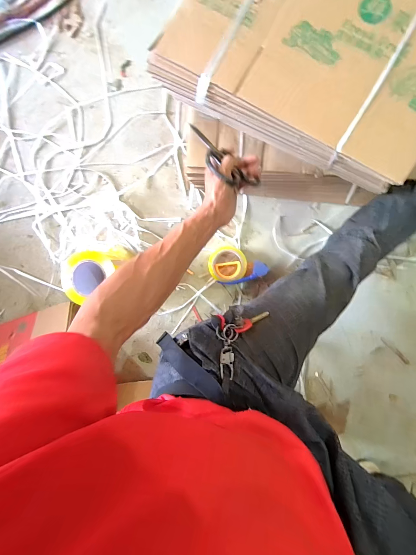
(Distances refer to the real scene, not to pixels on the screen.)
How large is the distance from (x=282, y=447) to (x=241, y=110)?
57.5cm

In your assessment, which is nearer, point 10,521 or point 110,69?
point 10,521

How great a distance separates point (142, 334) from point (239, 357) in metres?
0.510

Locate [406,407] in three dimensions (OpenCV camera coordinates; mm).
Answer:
(562, 369, 738)

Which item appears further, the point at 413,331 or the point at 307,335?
the point at 413,331

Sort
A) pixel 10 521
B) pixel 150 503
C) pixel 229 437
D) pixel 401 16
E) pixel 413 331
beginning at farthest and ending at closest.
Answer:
pixel 413 331 → pixel 401 16 → pixel 229 437 → pixel 150 503 → pixel 10 521

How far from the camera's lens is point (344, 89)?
46.4cm

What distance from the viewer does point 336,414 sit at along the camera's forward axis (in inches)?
29.81

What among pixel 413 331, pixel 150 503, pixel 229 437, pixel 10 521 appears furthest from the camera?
pixel 413 331

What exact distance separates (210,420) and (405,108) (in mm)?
603

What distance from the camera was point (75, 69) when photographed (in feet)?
2.528

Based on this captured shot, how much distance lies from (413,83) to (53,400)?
2.236ft

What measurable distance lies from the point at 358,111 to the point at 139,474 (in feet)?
1.942

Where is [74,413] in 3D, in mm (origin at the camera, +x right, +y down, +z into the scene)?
(-107, 109, 209)

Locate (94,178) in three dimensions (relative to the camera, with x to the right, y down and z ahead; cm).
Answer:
(-34.6, -30.1, 79.4)

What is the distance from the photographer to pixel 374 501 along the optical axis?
0.397 meters

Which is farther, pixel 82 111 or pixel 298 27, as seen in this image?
pixel 82 111

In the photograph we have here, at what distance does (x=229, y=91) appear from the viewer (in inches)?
19.38

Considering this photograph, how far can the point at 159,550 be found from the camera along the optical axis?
144mm

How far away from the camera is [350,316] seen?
0.757 metres

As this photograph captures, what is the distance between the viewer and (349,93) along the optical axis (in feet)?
1.514

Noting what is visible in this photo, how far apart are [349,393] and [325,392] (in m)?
0.068

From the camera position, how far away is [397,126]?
0.468 metres
